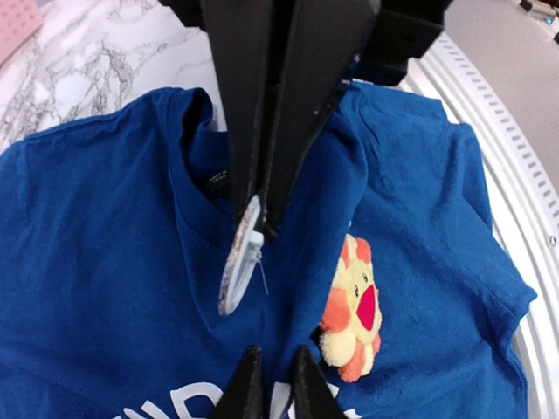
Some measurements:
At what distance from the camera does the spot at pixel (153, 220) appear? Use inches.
Maybe 6.6 in.
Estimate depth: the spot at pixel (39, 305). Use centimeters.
Roughly 14.1 cm.
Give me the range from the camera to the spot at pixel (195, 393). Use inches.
It's 5.0 in away.
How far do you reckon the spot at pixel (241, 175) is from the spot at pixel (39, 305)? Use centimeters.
16.9 cm or so.
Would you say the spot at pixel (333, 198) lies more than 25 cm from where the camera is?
No
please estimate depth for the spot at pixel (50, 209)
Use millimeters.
Looks like 165 mm.
